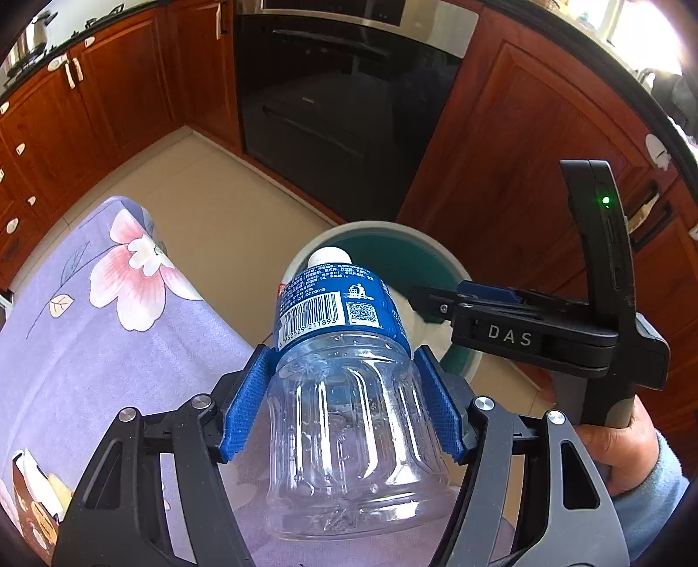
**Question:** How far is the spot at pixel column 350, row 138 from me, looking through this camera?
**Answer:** Approx. 52.3 cm

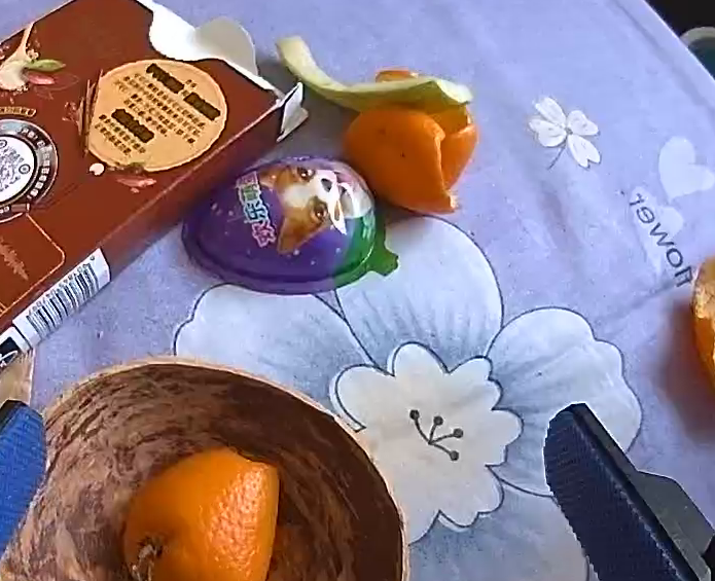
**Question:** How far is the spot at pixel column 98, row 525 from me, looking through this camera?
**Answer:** Approx. 16.2 cm

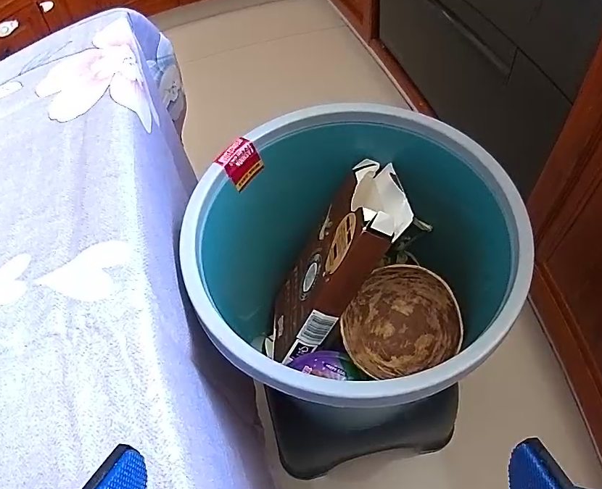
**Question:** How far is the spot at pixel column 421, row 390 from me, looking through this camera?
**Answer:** Approx. 22.5 cm

